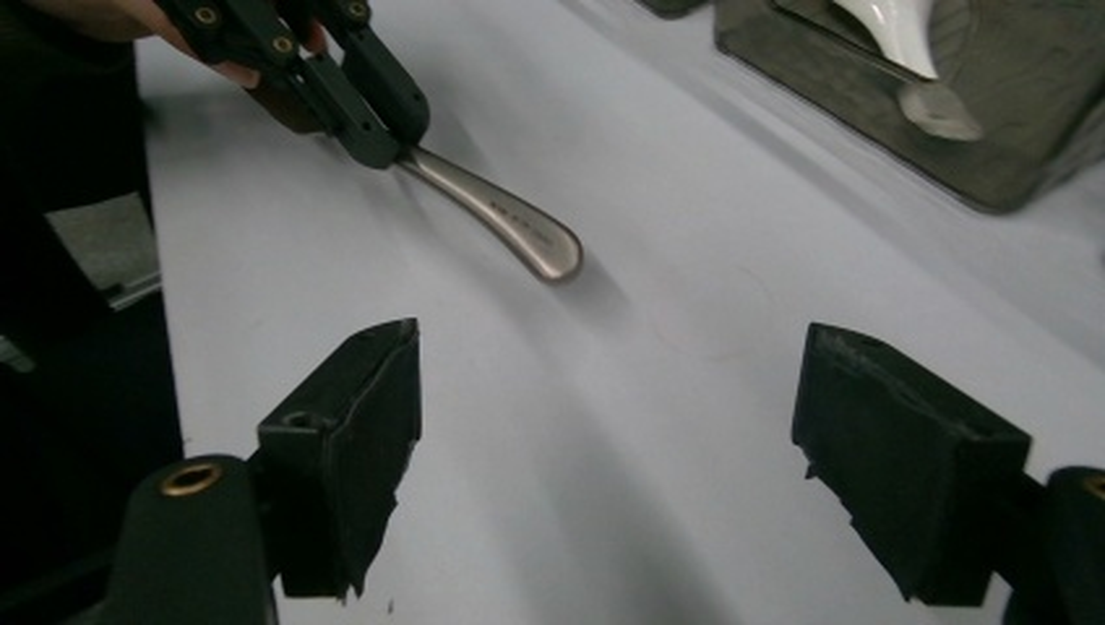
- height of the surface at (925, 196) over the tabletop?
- 0 millimetres
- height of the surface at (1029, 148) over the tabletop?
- 26 millimetres
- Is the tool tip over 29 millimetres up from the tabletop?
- Yes
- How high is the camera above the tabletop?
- 152 millimetres
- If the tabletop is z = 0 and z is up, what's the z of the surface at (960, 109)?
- 28 millimetres
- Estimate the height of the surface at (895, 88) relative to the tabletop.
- 25 millimetres
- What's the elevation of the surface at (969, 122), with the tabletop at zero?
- 26 millimetres
